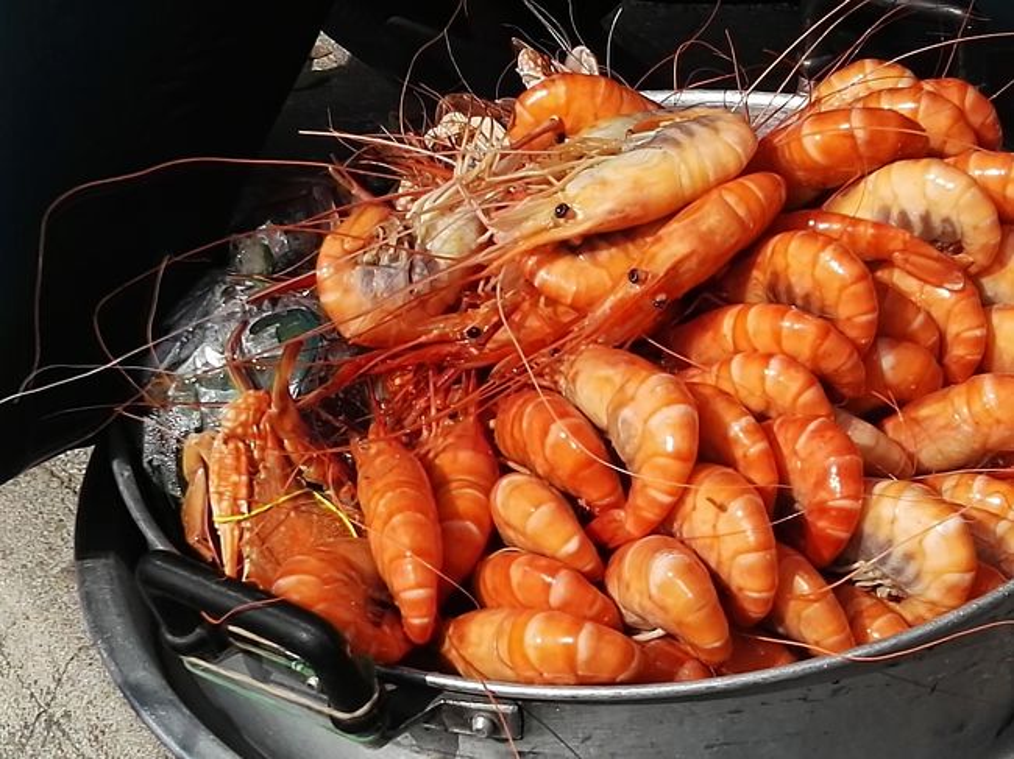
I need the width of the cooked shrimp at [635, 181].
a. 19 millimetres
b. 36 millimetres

b. 36 millimetres

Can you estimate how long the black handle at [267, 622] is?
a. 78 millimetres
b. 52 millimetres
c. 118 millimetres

c. 118 millimetres

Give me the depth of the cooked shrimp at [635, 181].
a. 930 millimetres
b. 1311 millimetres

a. 930 millimetres

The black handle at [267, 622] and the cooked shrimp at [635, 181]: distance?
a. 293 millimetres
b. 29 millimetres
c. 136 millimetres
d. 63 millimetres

a. 293 millimetres

